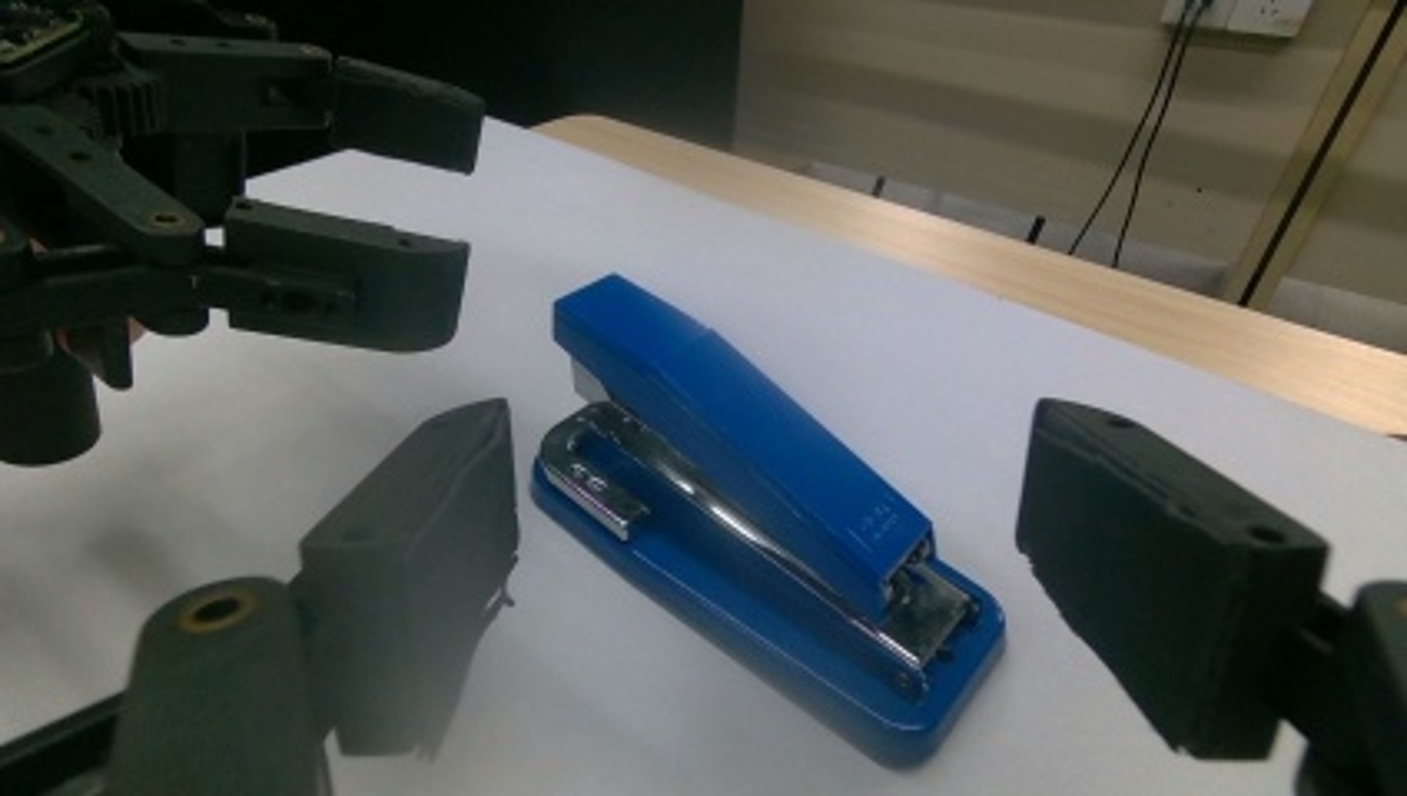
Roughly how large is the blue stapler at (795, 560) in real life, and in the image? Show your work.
Actual size ≈ 12.3 cm
Opposite edges: (588, 388), (963, 700)
Size in pixels = √((963 − 588)² + (700 − 388)²) = 488 px
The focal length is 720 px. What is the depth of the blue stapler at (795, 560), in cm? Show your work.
Depth = focal length × actual size / size in pixels = 720 × 12.3 / 488 = 18.1 cm
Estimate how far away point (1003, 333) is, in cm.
28.1
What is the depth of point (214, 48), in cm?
17.3
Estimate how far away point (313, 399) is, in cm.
25.7
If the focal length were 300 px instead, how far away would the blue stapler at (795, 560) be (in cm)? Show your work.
Depth = focal length × actual size / size in pixels = 300 × 12.3 / 488 = 7.6 cm
